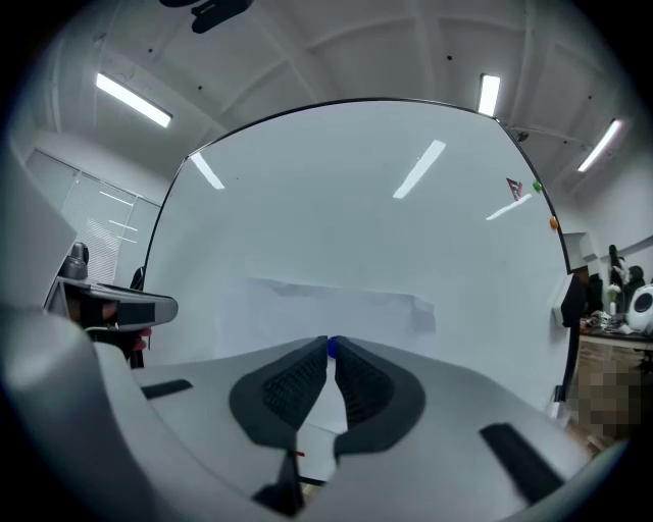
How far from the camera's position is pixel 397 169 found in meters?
0.239

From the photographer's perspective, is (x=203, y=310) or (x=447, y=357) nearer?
(x=447, y=357)

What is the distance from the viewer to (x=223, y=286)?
0.247 metres

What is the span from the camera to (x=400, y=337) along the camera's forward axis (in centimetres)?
17.4

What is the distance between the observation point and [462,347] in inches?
5.97

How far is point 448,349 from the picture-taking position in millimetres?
156

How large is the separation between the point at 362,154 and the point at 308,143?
0.134m

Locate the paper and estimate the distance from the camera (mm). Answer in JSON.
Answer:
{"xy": [337, 305], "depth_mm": 201}

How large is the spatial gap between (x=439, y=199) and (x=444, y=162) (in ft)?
0.329

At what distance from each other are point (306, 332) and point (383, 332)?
101mm

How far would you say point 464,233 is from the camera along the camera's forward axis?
7.44 inches

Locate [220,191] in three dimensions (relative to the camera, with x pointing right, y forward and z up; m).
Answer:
(-0.271, 0.323, 0.176)

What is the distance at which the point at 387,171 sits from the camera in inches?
9.51

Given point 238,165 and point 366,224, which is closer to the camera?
point 366,224

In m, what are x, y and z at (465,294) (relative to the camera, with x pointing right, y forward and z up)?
(0.190, 0.169, -0.046)

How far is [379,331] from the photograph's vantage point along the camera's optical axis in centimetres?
18.1

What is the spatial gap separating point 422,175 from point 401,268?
0.177m

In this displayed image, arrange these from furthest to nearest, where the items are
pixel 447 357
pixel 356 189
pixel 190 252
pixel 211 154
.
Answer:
pixel 211 154
pixel 190 252
pixel 356 189
pixel 447 357
